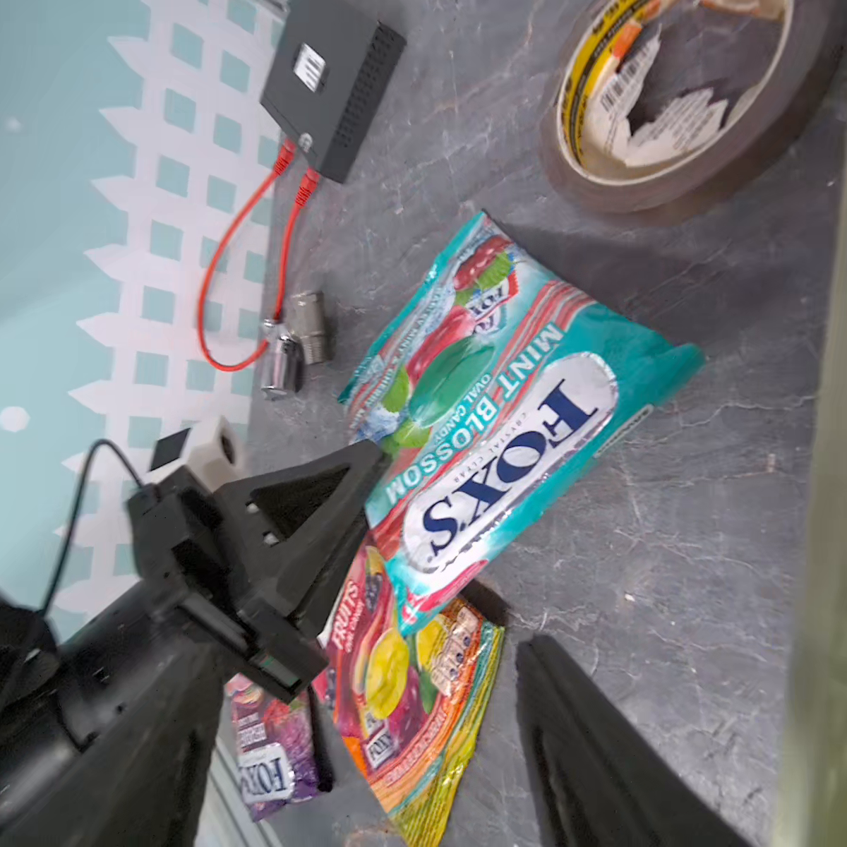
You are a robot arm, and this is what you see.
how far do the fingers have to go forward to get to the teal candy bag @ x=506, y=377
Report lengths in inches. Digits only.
4.7
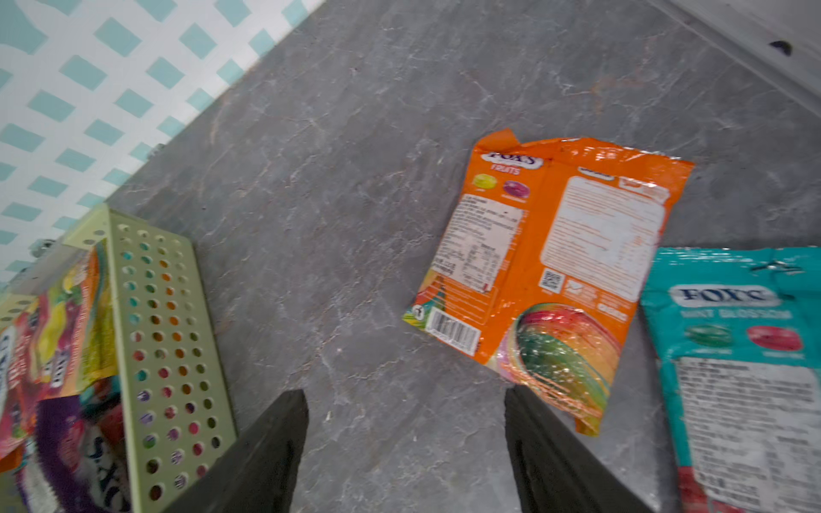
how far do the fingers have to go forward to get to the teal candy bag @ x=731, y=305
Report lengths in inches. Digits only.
2.6
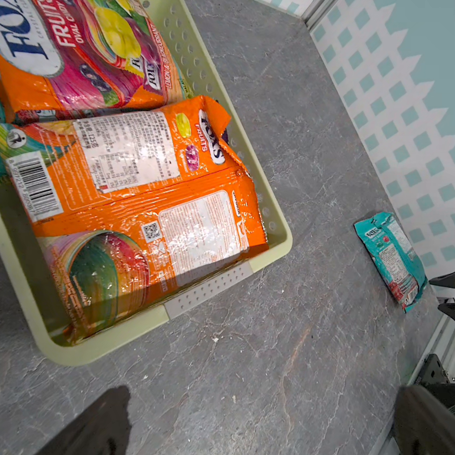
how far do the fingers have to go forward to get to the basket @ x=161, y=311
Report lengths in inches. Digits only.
3.5
